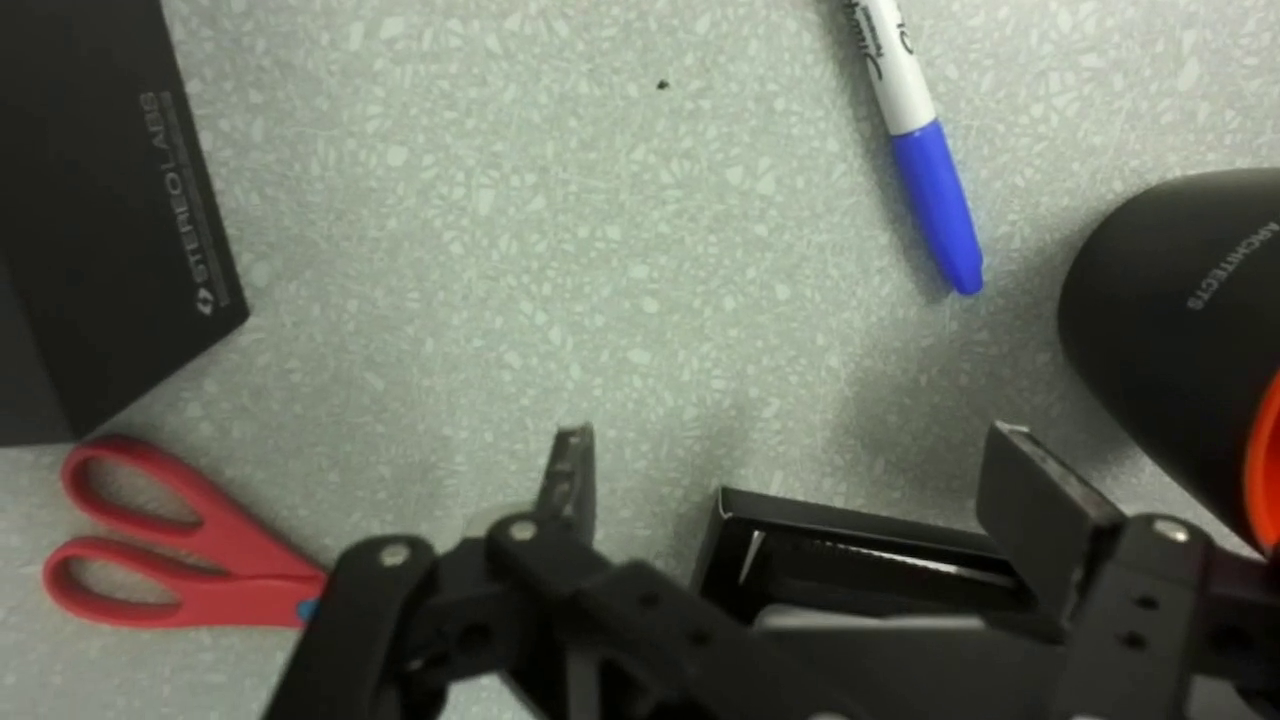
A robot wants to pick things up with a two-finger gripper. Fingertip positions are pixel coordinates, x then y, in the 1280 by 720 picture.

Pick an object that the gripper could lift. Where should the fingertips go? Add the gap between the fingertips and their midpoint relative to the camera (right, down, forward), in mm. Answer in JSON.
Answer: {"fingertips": [[142, 636], [187, 434]], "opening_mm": 87, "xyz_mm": [-159, 59, 244]}

